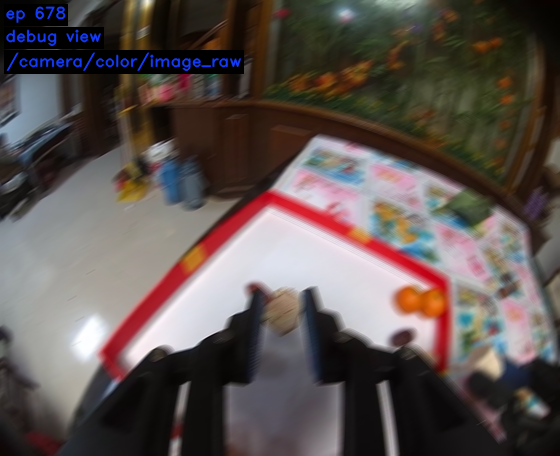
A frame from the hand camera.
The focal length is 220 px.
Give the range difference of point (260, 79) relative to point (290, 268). Approximately 84.7 cm.
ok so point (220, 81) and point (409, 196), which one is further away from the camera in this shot point (220, 81)
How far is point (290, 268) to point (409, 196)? That's roughly 36.5 cm.
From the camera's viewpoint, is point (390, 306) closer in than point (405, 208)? Yes
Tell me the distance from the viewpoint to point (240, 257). 24.5 cm or so.
